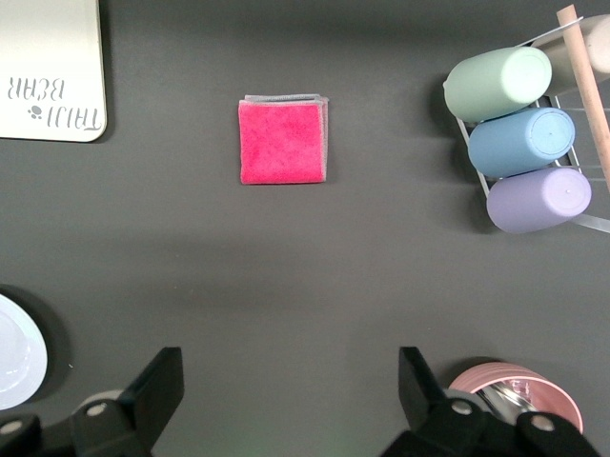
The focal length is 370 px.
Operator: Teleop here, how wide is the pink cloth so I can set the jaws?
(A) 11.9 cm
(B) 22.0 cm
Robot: (A)
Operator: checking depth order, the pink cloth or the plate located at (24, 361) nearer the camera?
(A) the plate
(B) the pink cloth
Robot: (B)
